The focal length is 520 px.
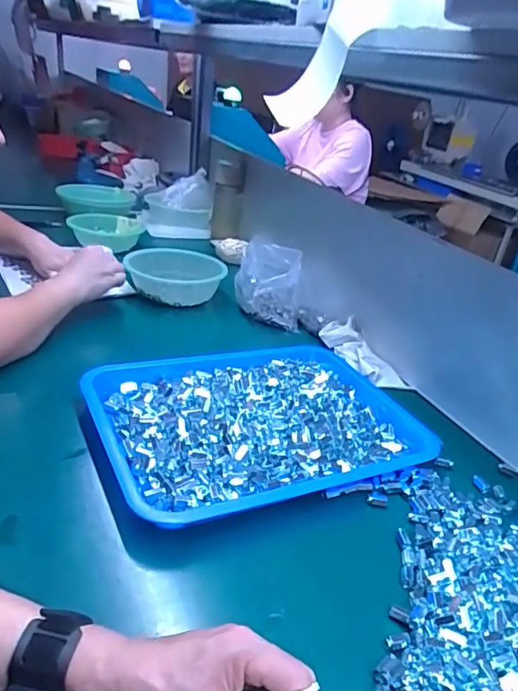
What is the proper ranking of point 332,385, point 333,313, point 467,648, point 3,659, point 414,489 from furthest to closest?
point 333,313 > point 332,385 > point 414,489 > point 467,648 > point 3,659

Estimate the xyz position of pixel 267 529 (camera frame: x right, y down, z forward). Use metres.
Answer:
(0.009, 0.191, 0.519)

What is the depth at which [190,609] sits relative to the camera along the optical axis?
0.429m

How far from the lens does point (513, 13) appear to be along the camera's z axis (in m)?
0.454

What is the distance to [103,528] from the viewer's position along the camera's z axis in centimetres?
48.7

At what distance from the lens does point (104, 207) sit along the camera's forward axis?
1.334 m

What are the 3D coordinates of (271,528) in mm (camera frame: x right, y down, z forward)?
(13, 191, 520)

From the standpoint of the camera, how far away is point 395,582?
46.6 centimetres

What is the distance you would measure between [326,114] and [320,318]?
1.531 meters

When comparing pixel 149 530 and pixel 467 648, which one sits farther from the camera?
pixel 149 530

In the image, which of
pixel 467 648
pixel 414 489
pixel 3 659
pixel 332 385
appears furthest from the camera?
pixel 332 385

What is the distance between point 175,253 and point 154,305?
0.464 feet

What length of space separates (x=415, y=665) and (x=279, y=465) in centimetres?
24.9

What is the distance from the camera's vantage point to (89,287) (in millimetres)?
882

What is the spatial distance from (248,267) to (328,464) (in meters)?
0.495

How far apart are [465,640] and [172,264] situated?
0.857m

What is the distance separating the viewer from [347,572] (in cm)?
47.5

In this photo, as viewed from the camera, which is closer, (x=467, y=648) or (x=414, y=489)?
(x=467, y=648)

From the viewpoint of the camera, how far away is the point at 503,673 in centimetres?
37.5

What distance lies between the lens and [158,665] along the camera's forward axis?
1.009ft

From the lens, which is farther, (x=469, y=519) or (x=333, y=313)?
(x=333, y=313)

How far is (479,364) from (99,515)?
55.3 centimetres

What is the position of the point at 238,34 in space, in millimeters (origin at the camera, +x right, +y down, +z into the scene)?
(-32, -530, 989)
